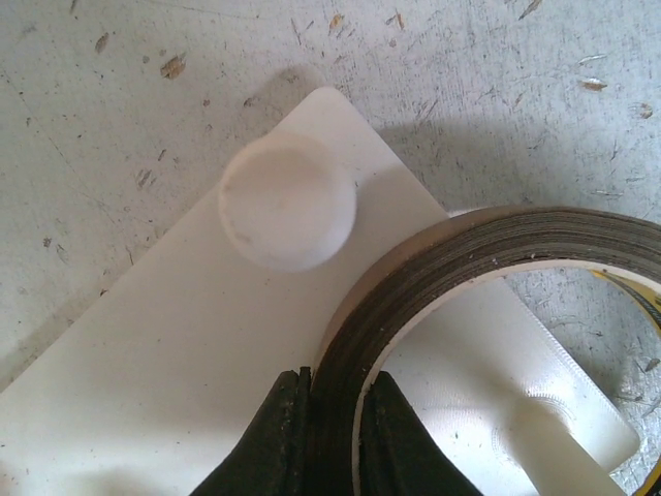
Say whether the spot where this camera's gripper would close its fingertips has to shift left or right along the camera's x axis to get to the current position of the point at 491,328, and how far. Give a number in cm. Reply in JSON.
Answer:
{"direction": "right", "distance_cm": 3.9}

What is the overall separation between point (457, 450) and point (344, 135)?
0.091 meters

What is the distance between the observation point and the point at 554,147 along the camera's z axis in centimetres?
10.6

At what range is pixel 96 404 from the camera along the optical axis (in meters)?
0.107

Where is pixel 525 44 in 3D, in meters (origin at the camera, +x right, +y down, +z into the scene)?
(0.049, -0.054, 0.103)

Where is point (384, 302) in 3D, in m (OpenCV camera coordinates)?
(0.009, 0.010, 0.078)

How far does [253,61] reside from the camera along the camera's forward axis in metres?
0.105

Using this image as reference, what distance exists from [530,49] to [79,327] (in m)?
0.141

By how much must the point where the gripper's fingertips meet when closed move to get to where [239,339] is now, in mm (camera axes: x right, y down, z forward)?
(-27, -11, 11)

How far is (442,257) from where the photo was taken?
7.8 cm

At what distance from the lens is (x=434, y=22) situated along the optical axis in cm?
10.3

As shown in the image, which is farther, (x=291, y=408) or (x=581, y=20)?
(x=581, y=20)

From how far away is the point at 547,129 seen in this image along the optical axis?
0.346 ft

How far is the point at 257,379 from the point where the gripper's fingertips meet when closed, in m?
0.024

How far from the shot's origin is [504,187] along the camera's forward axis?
108mm

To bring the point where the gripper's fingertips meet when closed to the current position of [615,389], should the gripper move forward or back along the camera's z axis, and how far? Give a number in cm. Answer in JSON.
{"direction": "forward", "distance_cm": 1.8}

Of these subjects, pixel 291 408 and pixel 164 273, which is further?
pixel 164 273

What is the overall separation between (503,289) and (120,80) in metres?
0.115

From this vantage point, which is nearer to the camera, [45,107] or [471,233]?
[471,233]

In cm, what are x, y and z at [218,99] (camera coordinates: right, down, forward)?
(-3.2, -4.1, 10.7)

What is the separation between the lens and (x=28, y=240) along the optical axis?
0.114 m

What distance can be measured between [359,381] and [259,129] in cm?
7.0

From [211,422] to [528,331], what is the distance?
3.43 inches

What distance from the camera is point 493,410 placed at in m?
0.109
